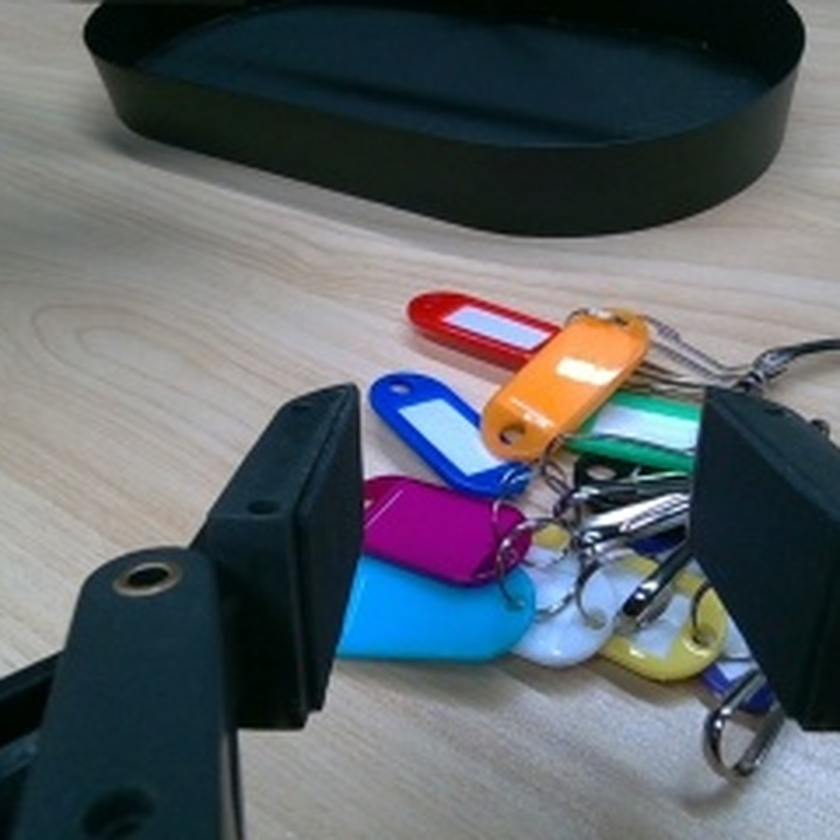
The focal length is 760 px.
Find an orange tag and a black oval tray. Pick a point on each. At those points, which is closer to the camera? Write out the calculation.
Orange tag: at (589, 358), depth: about 17.5 cm
Black oval tray: at (558, 117), depth: about 28.2 cm
Compare the depths: 17.5 < 28.2
Closer: orange tag
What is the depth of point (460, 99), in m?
0.300
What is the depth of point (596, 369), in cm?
17.3
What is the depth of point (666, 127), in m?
0.268
